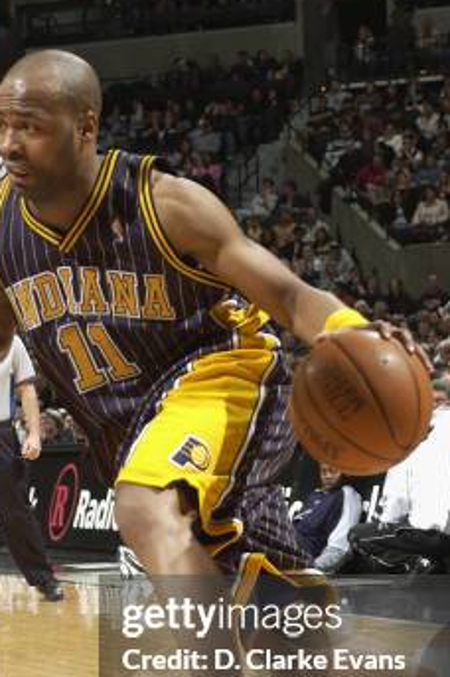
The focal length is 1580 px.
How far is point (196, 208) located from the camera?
10.6ft

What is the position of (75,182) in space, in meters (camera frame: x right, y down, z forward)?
(-0.31, -0.32, 3.31)

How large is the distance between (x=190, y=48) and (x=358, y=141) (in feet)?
15.1

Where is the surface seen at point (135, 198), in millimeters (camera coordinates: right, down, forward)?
(-187, -291, 3307)

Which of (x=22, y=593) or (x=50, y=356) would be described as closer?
(x=50, y=356)

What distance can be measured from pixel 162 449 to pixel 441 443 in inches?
224

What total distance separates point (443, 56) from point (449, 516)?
13218 mm

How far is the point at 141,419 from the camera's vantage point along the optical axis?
11.0 feet

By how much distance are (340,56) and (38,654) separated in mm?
17178

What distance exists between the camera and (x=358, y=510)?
372 inches

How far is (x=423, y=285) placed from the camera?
18.2 metres

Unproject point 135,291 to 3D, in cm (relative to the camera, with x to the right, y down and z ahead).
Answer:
(-19, -10, 330)

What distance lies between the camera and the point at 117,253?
10.8ft

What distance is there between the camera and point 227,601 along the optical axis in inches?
124

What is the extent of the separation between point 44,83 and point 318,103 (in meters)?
18.7

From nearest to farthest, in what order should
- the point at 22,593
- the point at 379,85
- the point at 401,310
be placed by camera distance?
the point at 22,593
the point at 401,310
the point at 379,85

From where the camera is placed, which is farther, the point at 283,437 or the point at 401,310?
the point at 401,310

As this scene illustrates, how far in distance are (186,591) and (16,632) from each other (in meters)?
4.53

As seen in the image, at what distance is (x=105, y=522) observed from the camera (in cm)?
1163

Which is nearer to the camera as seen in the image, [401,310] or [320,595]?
[320,595]

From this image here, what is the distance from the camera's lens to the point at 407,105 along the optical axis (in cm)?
2060

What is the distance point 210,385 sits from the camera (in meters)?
3.31

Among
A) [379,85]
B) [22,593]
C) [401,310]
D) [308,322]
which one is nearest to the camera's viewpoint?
[308,322]
